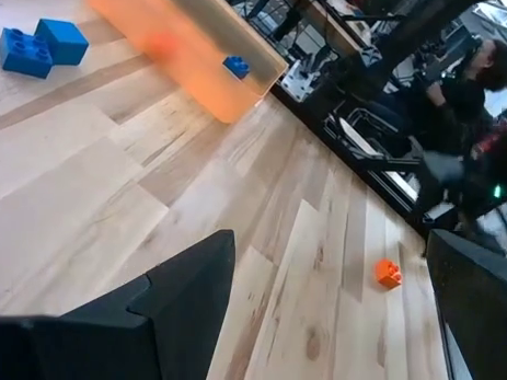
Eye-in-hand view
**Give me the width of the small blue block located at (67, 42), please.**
3.4 cm

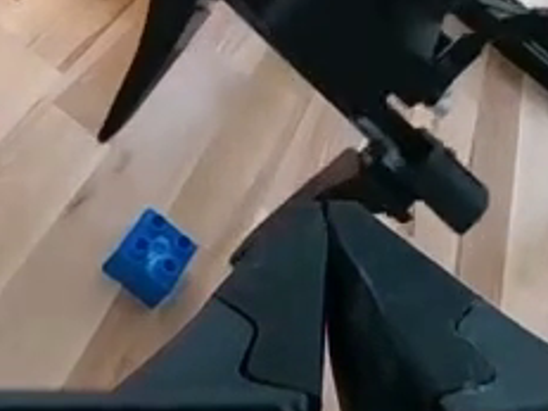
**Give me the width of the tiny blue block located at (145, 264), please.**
3.2 cm

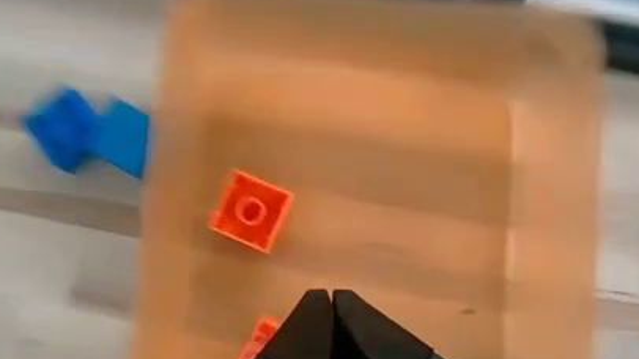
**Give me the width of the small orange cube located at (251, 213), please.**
3.2 cm

